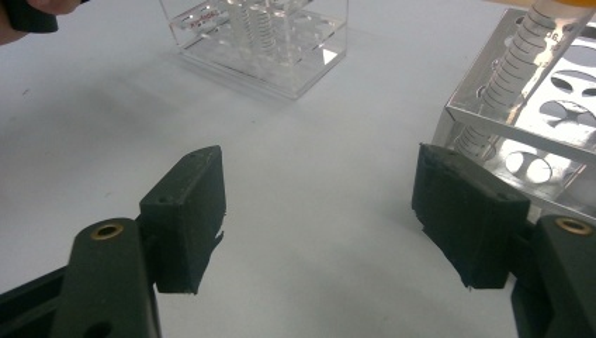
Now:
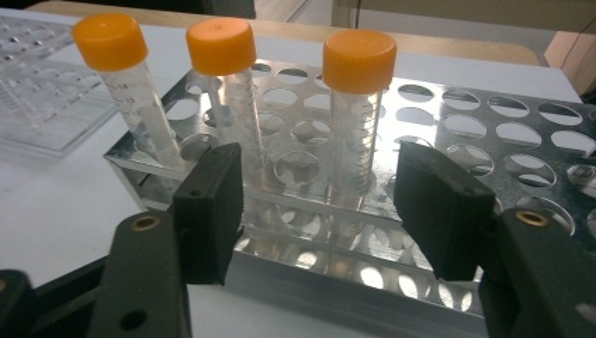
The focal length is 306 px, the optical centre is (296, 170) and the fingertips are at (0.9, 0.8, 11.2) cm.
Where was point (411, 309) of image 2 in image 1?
out of view
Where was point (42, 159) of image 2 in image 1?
[277, 99]
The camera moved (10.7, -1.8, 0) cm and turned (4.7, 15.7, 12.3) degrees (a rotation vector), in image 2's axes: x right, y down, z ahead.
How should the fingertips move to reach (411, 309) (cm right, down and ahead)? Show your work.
Same point in image 1: out of view, so can't triangulate
Depth ≈ 15.8 cm
Right of the camera = (x − centre x) × depth / focal length = (411 − 296) × 15.8 / 306 = 5.9 cm
Down from the camera = (y − centre y) × depth / focal length = (309 − 170) × 15.8 / 306 = 7.2 cm
Offset = (right, down, depth) − fingertips = (5.9, 7.2, 15.8) − (0.9, 0.8, 11.2) = (5.0, 6.4, 4.6) cm
Between the fingers? no
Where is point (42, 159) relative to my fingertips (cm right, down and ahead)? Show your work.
Same point in image 1: (277, 99)
Lens distortion: small
Corrected for the turn = (277, 99) rotated by (-4.7, -15.7, -12.3) degrees = (178, 137)
Parallax in x = 178 − 42 = 136 px
Pixels from centre = 178 − 296 = -118 px
Depth = (focal length × move right − pixels from centre × move ahead) / parallax = (306 × 10.7 − (-118) × 0) / 136 = (3274.2 − 0) / 136 = 3274.2 / 136 = 24.1 cm
Right of the camera ≈ -20.3 cm
Down from the camera ≈ -0.8 cm
Offset = (right, down, depth) − fingertips = (-20.3, -0.8, 24.1) − (0.9, 0.8, 11.2) = (-21.2, -1.6, 12.9) cm
Between the fingers? no
